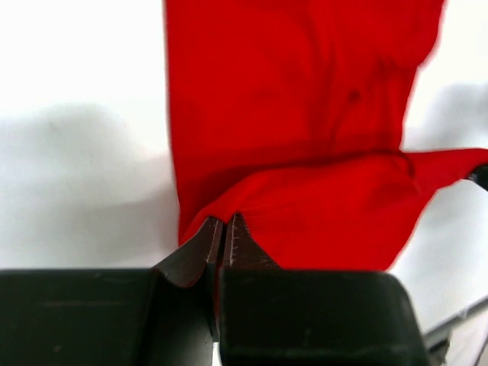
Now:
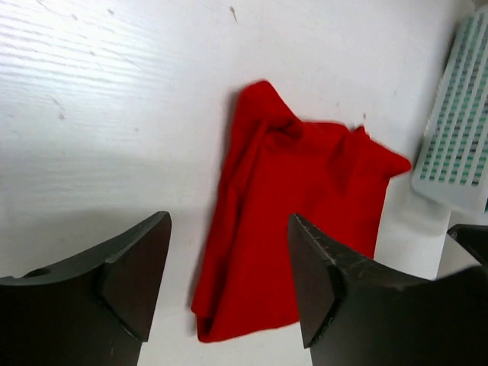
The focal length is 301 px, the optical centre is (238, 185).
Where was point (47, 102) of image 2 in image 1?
out of view
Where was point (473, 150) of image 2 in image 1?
out of view
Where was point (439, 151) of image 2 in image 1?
out of view
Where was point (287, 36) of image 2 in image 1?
out of view
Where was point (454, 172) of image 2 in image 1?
out of view
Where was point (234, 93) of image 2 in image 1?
out of view
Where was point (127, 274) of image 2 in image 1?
on the gripper
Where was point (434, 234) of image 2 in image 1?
out of view
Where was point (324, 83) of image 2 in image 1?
out of view
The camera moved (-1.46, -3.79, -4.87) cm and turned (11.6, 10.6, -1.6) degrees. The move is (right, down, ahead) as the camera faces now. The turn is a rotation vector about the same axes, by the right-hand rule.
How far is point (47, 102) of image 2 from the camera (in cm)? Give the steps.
Same point in image 1: out of view, so can't triangulate
Depth ≈ 16.1 cm
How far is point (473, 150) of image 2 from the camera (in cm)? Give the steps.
Same point in image 1: out of view, so can't triangulate
Depth ≈ 38.2 cm
